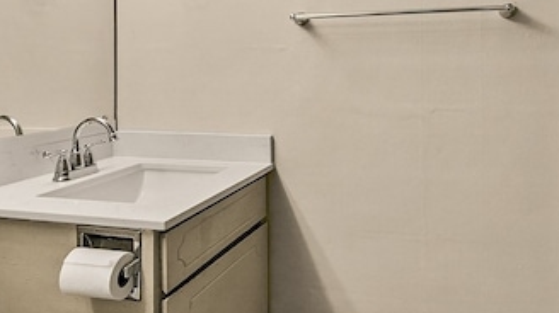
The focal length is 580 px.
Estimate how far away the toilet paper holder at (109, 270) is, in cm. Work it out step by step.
Opposite edges: (67, 265), (142, 265)
True size ≈ 16.5 cm
Size in the image = 142 - 67 = 75 px
Depth = focal length · true size / size in the image = 580 · 16.5 / 75 = 127.6 cm
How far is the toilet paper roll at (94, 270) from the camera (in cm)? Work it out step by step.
Opposite edges: (60, 269), (136, 278)
True size ≈ 16.2 cm
Size in the image = √((136 - 60)² + (278 - 269)²) = 77 px
Depth = focal length · true size / size in the image = 580 · 16.2 / 77 = 122.0 cm
